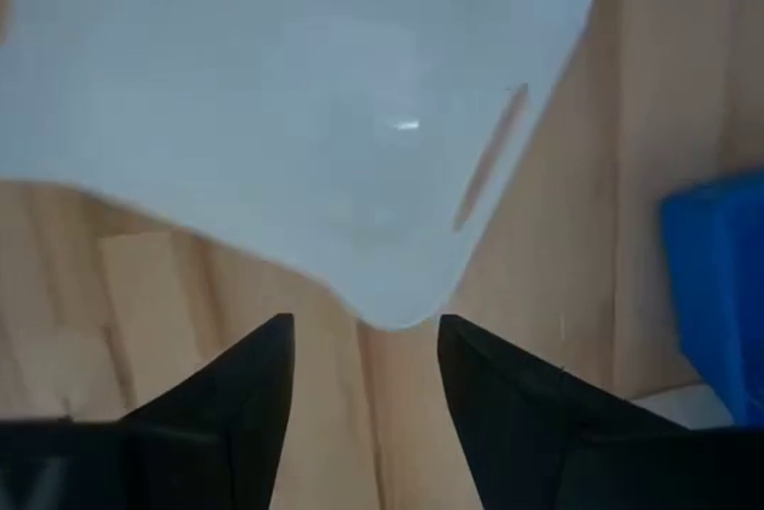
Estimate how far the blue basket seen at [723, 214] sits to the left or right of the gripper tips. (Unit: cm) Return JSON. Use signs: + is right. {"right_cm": 14.2}
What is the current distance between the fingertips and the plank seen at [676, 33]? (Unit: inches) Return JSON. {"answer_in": 8.4}
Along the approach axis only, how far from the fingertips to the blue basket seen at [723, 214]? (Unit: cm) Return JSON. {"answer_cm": 7.6}
